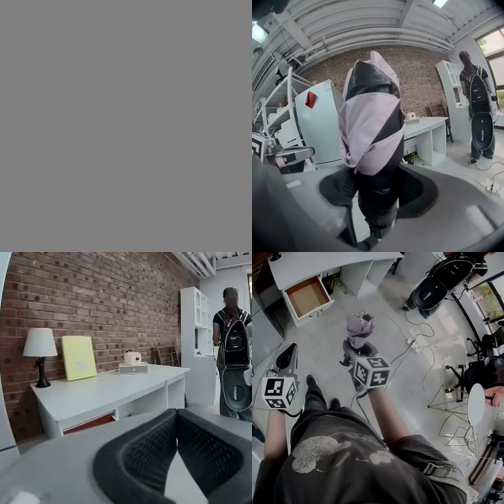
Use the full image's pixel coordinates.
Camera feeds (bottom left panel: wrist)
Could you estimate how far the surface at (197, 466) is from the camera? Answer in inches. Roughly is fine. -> 3 inches
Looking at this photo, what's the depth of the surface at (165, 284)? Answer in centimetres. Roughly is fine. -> 185 centimetres
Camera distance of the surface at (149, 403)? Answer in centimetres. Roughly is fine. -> 141 centimetres
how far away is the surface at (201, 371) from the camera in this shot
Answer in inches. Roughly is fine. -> 82 inches
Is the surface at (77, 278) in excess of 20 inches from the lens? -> yes
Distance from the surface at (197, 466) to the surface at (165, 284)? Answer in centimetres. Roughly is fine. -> 234 centimetres
